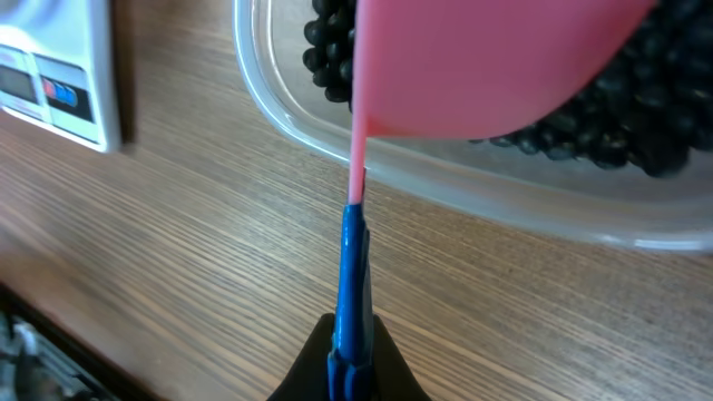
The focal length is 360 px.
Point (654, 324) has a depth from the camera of 15 cm.
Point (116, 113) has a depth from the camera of 26 cm.
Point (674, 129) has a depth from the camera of 10 cm.
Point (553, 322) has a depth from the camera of 17 cm.
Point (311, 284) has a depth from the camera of 23 cm.
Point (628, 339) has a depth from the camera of 16 cm.
